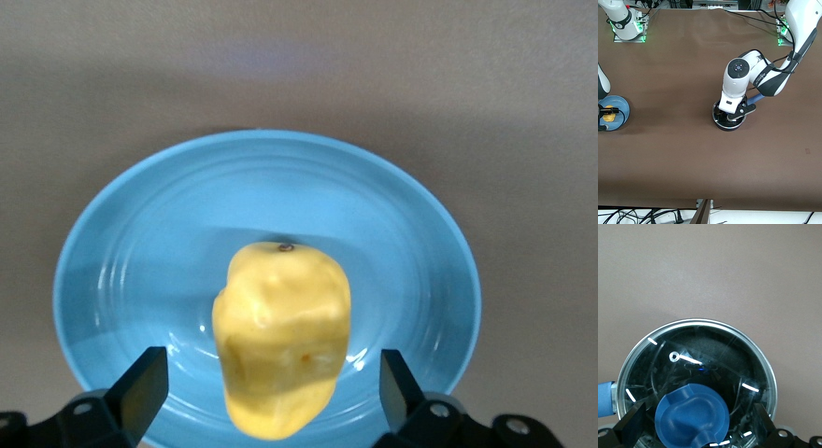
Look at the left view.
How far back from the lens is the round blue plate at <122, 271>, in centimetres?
around 16.9 centimeters
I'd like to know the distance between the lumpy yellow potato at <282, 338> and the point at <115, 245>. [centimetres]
around 8.8 centimeters
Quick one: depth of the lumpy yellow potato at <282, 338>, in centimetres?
around 13.4 centimeters
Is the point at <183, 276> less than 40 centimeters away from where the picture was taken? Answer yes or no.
yes
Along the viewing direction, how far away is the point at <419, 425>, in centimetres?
around 9.8 centimeters
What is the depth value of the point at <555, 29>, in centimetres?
around 14.4 centimeters
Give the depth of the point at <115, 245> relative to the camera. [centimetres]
around 16.2 centimeters
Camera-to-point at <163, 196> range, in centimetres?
around 15.6 centimeters
